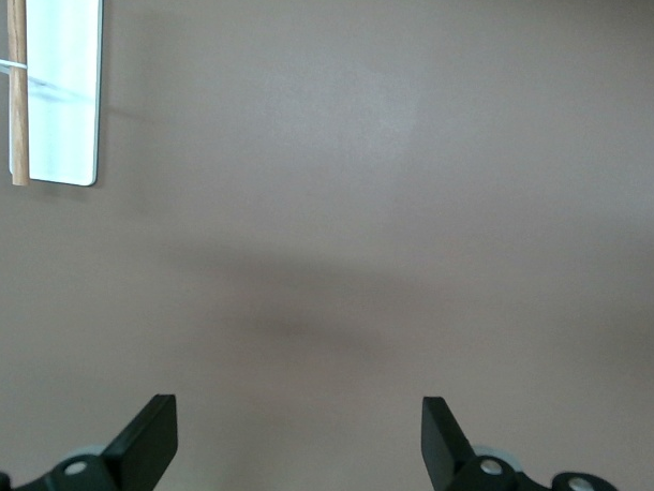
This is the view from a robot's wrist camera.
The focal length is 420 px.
**Less than 39 centimetres between the lens and the point at (89,347)?**
nope

**What's the camera's distance to the point at (159,189) (centimetres)?**
53.0

**How far does the camera sit from the point at (641,326) (centimetres)?**
54.6

**Camera-to-point at (541,406) range (centimetres)?**
56.9

